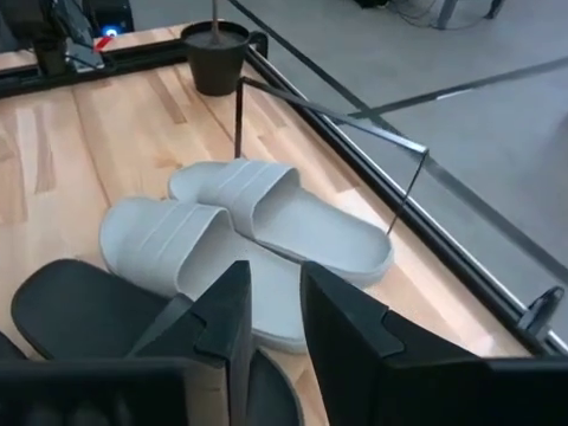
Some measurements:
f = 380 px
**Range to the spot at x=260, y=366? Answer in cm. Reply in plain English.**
The spot at x=260, y=366 sits 30.9 cm from the camera.

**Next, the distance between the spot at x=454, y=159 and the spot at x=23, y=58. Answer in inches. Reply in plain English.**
Going straight from the spot at x=454, y=159 to the spot at x=23, y=58 covers 75.0 in.

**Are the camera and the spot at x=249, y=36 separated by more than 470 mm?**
yep

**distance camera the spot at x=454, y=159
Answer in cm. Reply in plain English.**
Relative to the camera, the spot at x=454, y=159 sits at a depth of 203.0 cm.

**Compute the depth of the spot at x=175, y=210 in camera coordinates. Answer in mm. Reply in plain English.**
The spot at x=175, y=210 appears at a camera distance of 372 mm.

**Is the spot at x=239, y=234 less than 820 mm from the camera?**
yep

